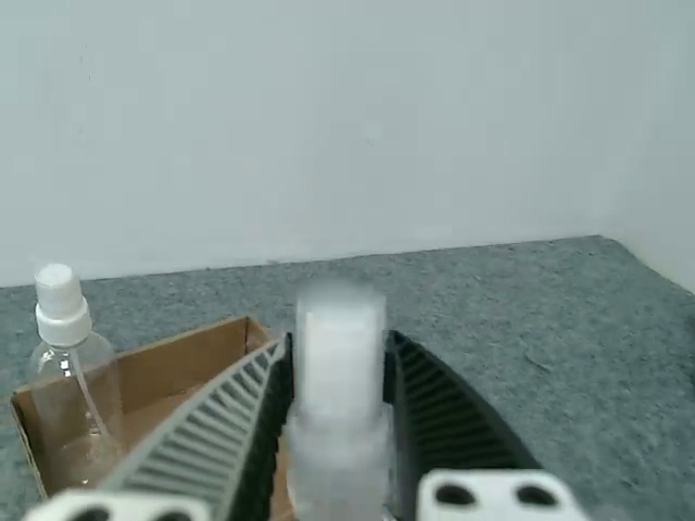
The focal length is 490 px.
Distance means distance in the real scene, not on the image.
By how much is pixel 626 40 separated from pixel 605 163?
7.10 inches

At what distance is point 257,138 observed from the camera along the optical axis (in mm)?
509

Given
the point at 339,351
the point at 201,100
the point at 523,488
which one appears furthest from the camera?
the point at 201,100

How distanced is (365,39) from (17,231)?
387 millimetres

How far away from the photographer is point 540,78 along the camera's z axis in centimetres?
59.7

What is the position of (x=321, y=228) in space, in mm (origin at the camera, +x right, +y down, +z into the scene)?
(-30, -43, 609)

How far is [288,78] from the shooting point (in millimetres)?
485

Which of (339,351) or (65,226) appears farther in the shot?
(65,226)

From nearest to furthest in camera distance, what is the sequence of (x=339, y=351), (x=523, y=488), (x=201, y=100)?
(x=523, y=488), (x=339, y=351), (x=201, y=100)

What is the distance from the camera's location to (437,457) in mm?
83

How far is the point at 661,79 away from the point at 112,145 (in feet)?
2.282

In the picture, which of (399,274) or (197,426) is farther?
(399,274)

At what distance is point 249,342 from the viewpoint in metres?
0.417

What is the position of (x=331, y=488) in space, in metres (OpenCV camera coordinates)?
(-0.004, 0.057, 0.123)

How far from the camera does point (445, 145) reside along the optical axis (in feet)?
1.985

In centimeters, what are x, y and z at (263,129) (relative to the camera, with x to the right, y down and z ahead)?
(-8.5, -13.8, 50.6)

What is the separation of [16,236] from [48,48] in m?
0.184

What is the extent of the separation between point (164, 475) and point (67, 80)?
1.442ft

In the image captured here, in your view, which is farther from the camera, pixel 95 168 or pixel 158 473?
pixel 95 168

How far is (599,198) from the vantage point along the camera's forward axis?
770 mm

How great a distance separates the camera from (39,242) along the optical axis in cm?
48.7

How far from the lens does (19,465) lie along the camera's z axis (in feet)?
1.121

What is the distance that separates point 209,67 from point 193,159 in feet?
0.299
